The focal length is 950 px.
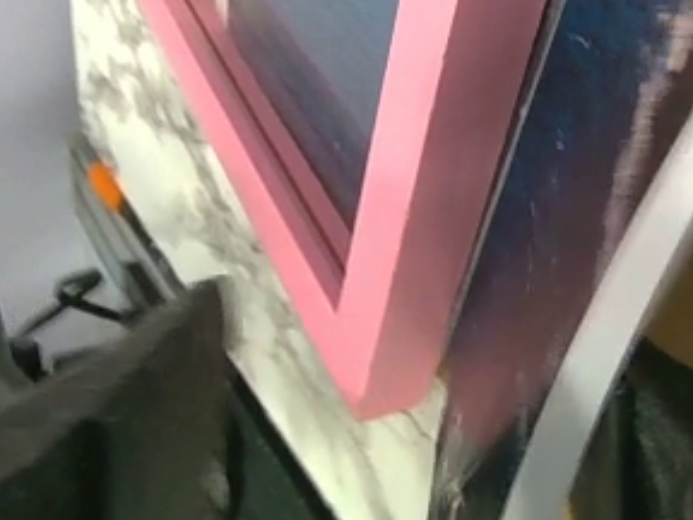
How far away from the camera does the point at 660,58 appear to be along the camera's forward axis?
0.497 feet

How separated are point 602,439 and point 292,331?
0.26 meters

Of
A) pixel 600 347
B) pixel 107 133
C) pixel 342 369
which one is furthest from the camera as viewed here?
pixel 107 133

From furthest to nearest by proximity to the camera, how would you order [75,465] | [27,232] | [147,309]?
[27,232], [147,309], [75,465]

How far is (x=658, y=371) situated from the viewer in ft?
0.33

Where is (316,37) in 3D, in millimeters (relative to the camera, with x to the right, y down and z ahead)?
(-9, -68, 284)

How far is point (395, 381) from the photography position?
0.797 ft

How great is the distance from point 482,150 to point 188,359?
0.10 meters

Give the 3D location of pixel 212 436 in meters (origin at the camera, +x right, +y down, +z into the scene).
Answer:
(-0.019, 0.025, 0.141)

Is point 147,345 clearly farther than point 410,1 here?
No

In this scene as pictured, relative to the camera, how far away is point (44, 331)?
566 mm

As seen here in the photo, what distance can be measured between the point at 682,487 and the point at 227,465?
1.396 ft

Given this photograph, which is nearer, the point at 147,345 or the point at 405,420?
the point at 147,345

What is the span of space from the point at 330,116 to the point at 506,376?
10.4 cm

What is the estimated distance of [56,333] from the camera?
564 mm

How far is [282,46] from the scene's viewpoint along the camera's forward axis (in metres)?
0.31

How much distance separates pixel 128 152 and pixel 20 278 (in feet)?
0.88

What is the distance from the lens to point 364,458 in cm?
32.7

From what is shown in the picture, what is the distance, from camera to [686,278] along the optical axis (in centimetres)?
16.2

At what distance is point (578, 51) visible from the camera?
6.75 inches

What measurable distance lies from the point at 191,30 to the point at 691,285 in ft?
0.82

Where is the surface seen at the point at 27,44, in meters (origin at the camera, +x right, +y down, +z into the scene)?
(-0.236, -0.161, 0.710)

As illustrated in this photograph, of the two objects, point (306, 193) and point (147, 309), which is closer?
point (306, 193)
